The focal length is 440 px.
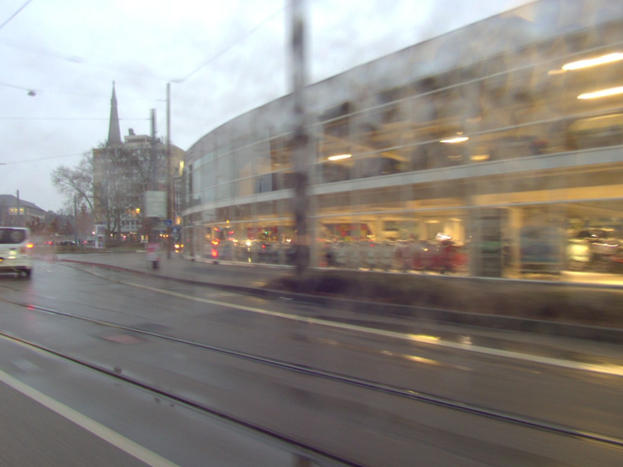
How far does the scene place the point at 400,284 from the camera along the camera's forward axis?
9039mm

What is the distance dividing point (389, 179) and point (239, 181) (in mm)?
11367

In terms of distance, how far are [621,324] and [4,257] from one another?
58.9 ft

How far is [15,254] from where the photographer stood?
15574mm

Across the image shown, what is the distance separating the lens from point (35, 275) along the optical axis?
16.3m

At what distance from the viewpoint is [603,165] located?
38.4 feet

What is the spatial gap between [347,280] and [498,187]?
20.3ft

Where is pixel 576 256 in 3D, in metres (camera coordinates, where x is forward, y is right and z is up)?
(11.62, 6.56, -0.57)

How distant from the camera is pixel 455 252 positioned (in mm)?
13884

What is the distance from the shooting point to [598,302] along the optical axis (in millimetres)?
7001

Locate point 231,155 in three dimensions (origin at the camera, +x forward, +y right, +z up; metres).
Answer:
(23.66, -4.42, 4.14)

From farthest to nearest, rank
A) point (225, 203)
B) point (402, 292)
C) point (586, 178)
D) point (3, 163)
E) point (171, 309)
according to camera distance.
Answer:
1. point (171, 309)
2. point (3, 163)
3. point (225, 203)
4. point (586, 178)
5. point (402, 292)

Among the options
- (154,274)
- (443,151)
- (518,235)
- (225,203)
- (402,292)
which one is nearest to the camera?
(402,292)

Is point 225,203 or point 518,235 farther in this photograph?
point 225,203

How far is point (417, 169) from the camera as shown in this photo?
13797 mm

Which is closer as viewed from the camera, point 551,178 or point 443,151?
point 551,178

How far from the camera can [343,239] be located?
17.0m

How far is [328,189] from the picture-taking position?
53.7 feet

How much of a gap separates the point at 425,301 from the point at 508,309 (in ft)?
4.79

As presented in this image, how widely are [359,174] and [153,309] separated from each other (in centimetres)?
1245

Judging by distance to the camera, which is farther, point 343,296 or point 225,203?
point 225,203

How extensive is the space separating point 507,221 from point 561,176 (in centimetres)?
216

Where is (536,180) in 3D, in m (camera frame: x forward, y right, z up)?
(12.73, 6.15, 1.41)
